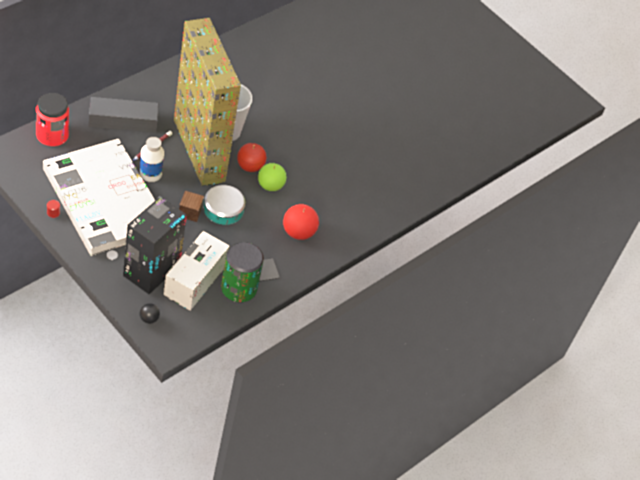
For this image, is the camera closer to the box at [153, 244] or not, when compared with pixel [417, 71]?
1) Yes
2) No
1) Yes
distance from camera to pixel [147, 177]?
1) 1.43 meters
2) 2.83 meters
2) 2.83 meters
How far back from the lens is the block at [123, 114]?
1) 2.89 meters
2) 5.86 meters
1) 2.89 meters
